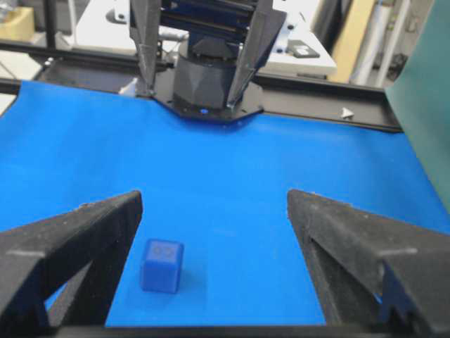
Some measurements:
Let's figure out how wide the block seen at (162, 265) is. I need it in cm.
Roughly 3.7cm
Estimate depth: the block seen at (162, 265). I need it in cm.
Roughly 44.6cm
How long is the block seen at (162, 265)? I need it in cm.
Roughly 5.5cm
